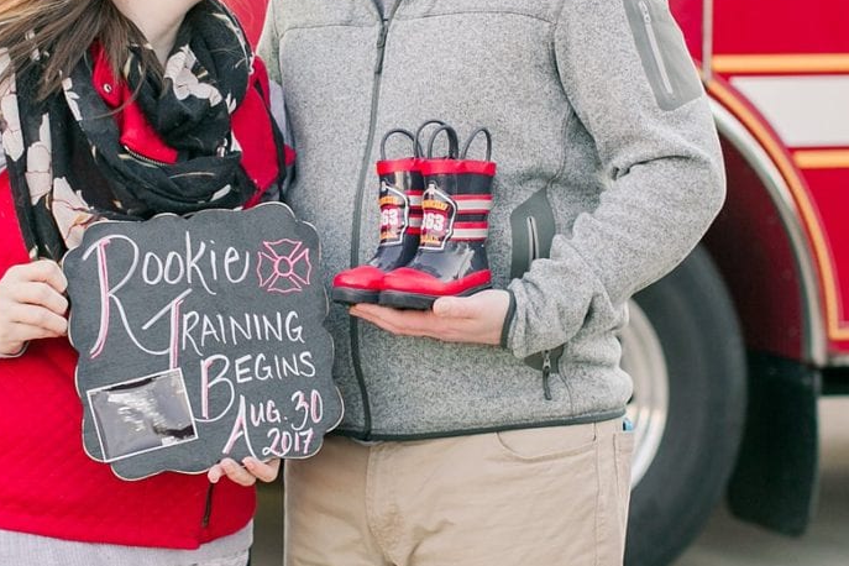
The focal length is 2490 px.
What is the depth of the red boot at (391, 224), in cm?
285.9
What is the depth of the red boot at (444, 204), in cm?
283.8
